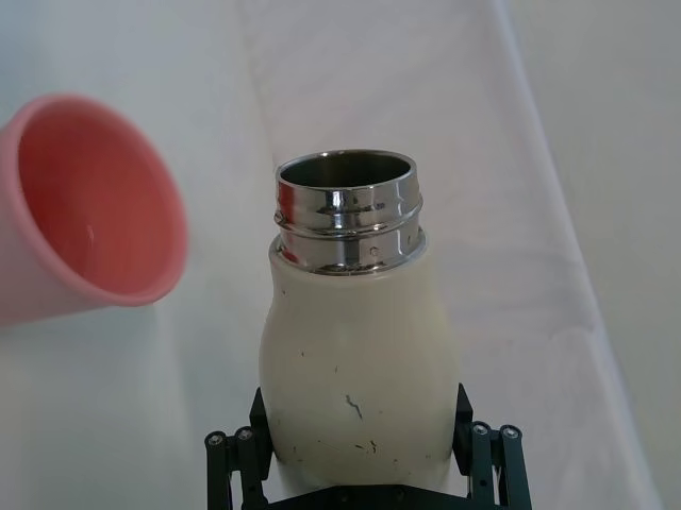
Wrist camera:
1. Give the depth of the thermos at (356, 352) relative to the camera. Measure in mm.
118 mm
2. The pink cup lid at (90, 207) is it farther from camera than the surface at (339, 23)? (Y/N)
N
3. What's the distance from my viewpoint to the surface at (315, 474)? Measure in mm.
136 mm
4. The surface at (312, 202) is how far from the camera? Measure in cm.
10.9 cm
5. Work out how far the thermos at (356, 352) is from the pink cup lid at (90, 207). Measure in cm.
11.9 cm
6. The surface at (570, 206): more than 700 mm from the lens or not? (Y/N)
N
